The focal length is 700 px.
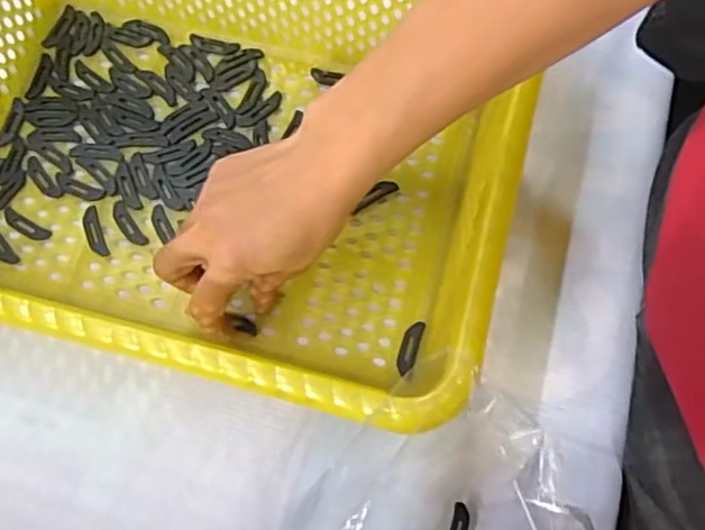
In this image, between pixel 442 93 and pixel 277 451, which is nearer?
pixel 442 93

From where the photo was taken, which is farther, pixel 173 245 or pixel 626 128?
pixel 626 128

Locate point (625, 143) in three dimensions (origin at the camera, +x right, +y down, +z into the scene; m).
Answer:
(0.181, -0.080, 0.460)

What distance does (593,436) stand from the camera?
403 millimetres

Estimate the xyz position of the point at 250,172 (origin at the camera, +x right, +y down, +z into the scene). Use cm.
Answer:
(-5.3, -4.8, 36.2)

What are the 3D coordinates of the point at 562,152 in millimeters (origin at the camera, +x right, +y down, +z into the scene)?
(139, -75, 461)

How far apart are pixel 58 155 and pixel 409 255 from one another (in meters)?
0.242

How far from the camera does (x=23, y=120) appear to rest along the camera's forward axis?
18.52 inches

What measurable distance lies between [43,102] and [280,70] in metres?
0.163

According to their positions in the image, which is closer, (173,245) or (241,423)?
(173,245)

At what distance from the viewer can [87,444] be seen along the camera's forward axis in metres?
0.415

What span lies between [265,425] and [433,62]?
231 millimetres

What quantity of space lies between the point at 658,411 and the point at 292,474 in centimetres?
20.5

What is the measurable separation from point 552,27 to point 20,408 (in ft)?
1.200

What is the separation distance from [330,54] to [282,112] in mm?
52

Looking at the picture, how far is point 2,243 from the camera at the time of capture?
448mm

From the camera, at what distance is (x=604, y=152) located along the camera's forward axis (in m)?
0.460

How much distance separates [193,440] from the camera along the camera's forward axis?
41.3 cm

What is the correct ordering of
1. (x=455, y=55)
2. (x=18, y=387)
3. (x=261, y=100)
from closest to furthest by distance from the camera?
(x=455, y=55) < (x=18, y=387) < (x=261, y=100)

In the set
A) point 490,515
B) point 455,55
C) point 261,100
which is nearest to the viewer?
point 455,55

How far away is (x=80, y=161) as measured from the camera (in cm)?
46.3

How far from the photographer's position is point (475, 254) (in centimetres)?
34.6

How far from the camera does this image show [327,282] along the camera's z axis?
436 millimetres
